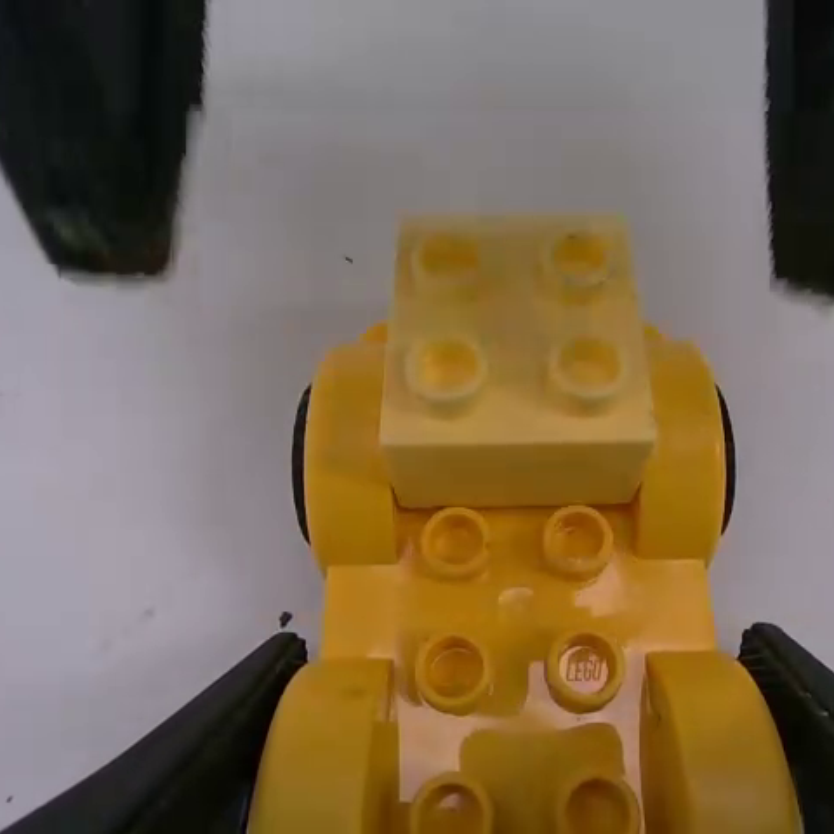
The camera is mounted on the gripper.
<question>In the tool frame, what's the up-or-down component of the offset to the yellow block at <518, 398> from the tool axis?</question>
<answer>4.0 cm up</answer>
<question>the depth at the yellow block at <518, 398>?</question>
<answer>8.0 cm</answer>
